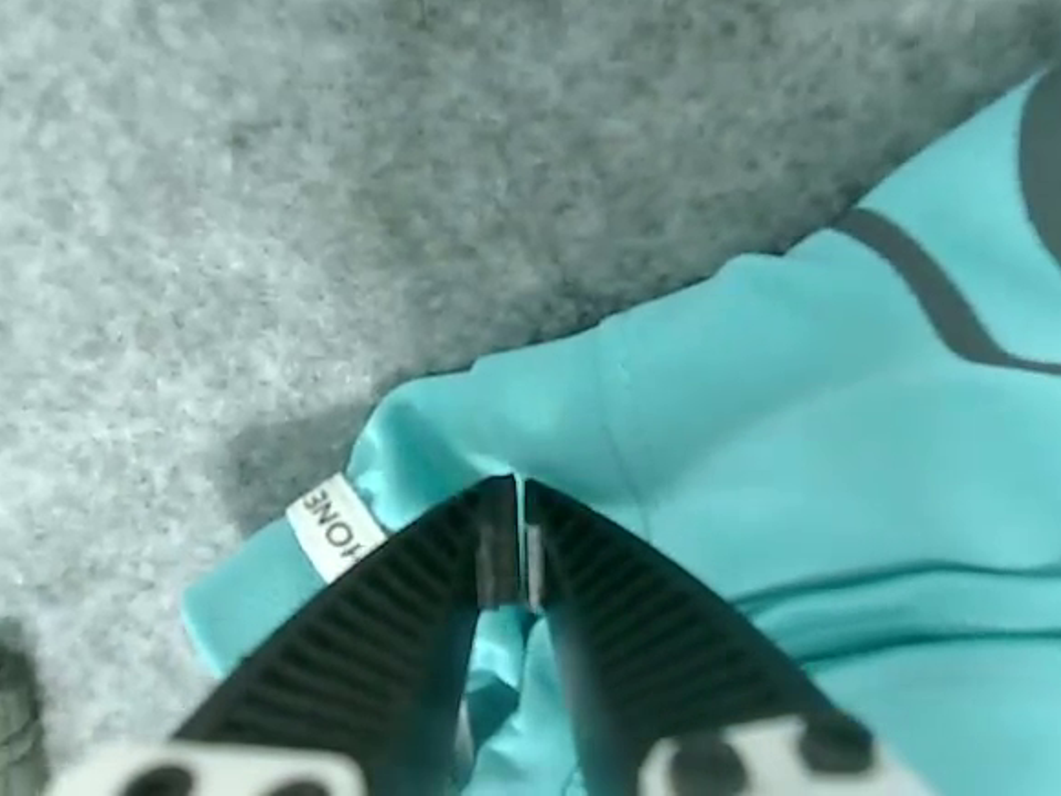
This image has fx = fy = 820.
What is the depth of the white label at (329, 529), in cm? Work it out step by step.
Actual span ≈ 1.1 cm
Edge pixels: (302, 548), (364, 506)
Span in the image = √((364 - 302)² + (548 - 506)²) = 75 px
Depth = focal length × actual span / span in the image = 820 × 1.1 / 75 = 12.0 cm
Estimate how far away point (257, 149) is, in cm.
11.1
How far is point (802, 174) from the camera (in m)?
0.115
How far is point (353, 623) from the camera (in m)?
0.096
